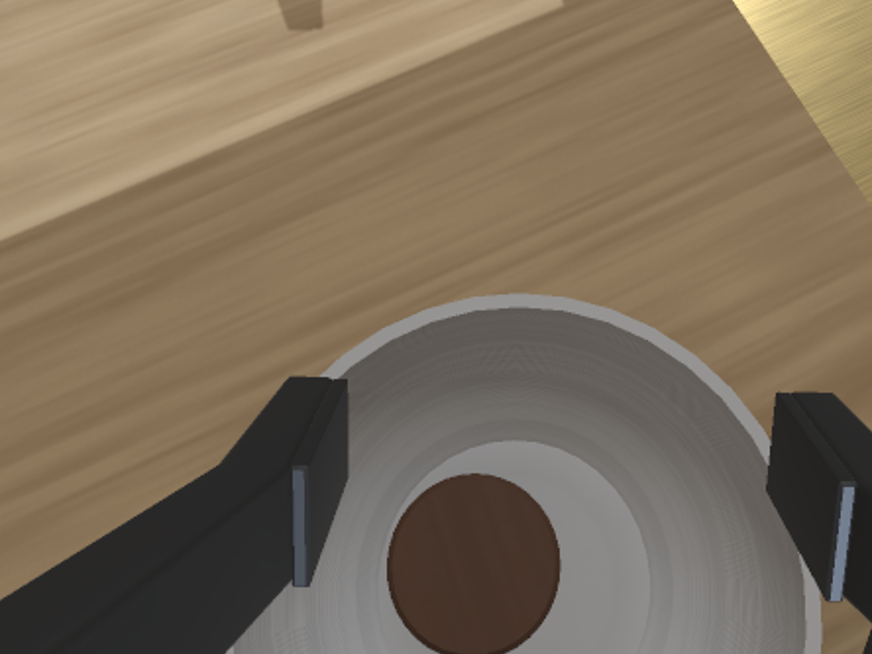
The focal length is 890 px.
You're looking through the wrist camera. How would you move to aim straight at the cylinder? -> Left by 0.6 inches, down by 1.4 inches.
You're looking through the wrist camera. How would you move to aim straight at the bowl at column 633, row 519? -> Right by 0.8 inches, down by 1.9 inches.
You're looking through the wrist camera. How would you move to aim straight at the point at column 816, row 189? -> Right by 3.0 inches, up by 0.8 inches.
